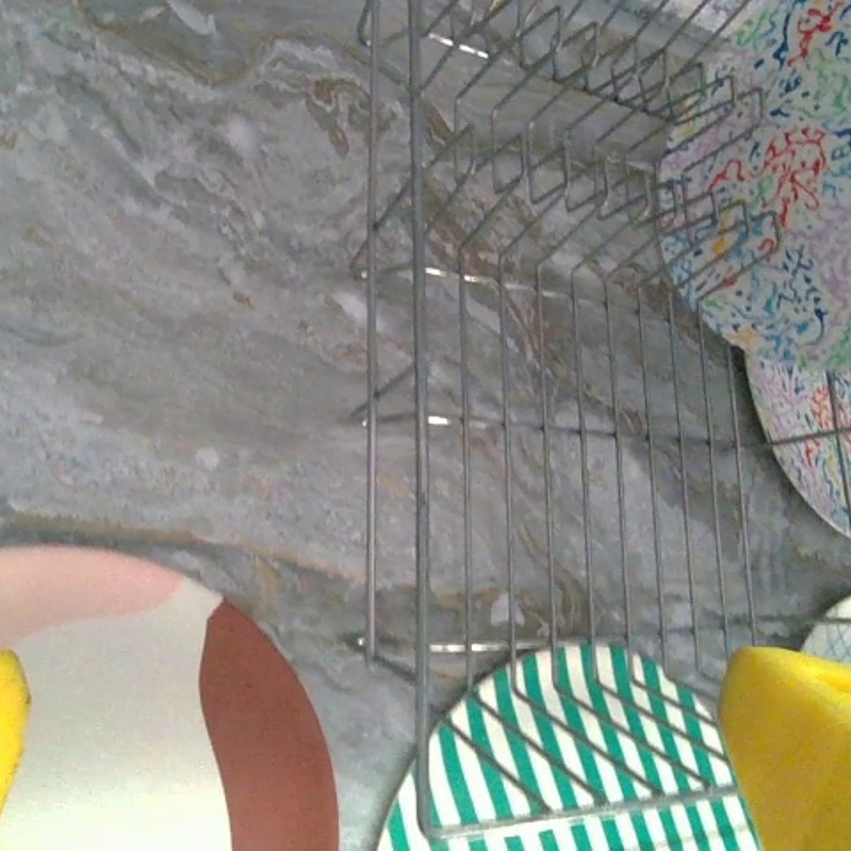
Q: Which is it in the photo: is the rack at (589, 460) to the left or to the right of the multicolour floral plate at (793, 240)?
A: left
Q: Which way — right or left — should the gripper move to back off from the green-white striped plate at (538, 743)?
A: left
Q: From what you can see on screen, is the multicolour floral plate at (793, 240) up or down from the green-white striped plate at (538, 743)?
A: up
Q: In the wrist camera image, which vertical direction is the green-white striped plate at (538, 743) from the rack at (589, 460)? Reply with down or up.
A: down
